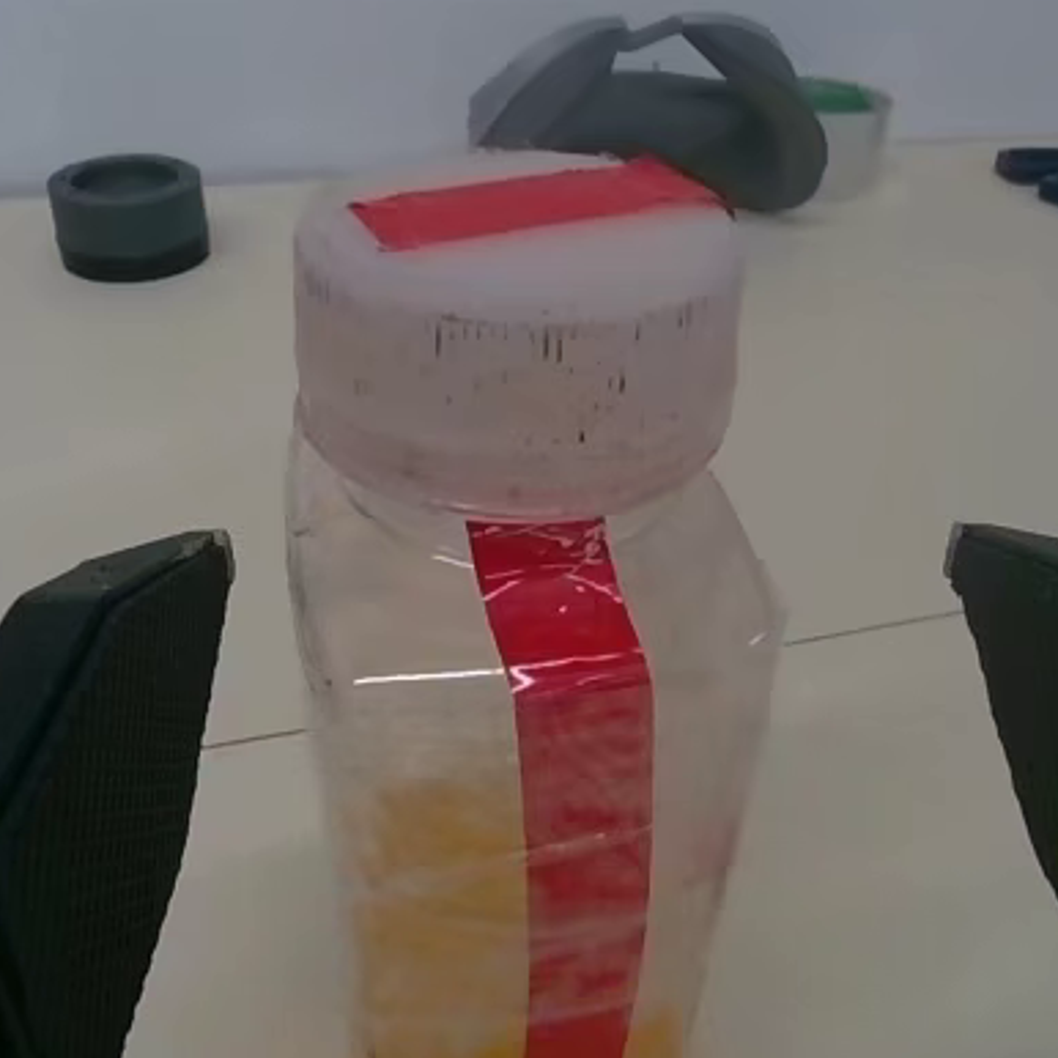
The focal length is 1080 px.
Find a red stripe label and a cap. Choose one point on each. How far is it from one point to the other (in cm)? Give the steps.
Red stripe label: pixel (552, 596), depth ≈ 8.4 cm
Cap: pixel (127, 212), depth ≈ 43.4 cm
Offset across the image ≈ 19.4 cm
Depth offset = 43.4 − 8.4 = 35.0 cm
Straight-line distance = √(offset across the image² + depth offset²) = √(19.4² + 35.0²) = 40.0 cm
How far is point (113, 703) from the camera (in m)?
0.073
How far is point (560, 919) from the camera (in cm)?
9.7
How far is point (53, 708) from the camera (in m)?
0.066
